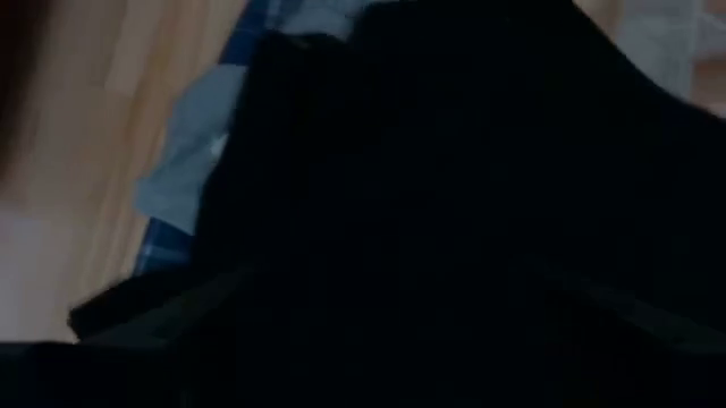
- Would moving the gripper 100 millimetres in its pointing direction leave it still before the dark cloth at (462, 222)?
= no
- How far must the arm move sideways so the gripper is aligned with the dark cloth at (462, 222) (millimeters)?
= right 37
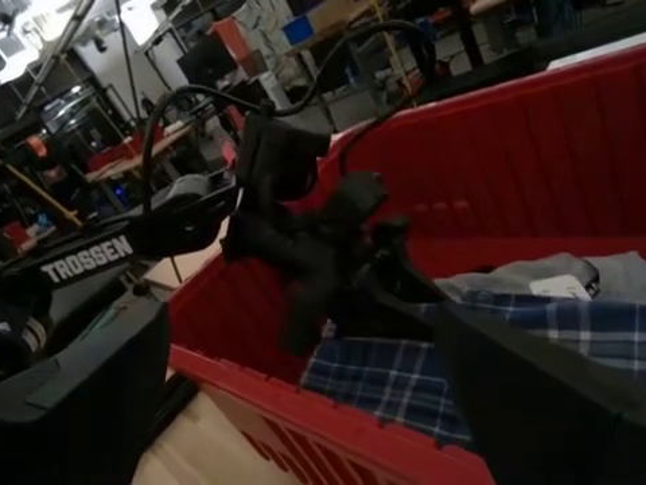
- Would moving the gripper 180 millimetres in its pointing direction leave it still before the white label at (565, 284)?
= yes
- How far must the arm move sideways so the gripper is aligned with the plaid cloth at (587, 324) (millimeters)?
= right 198
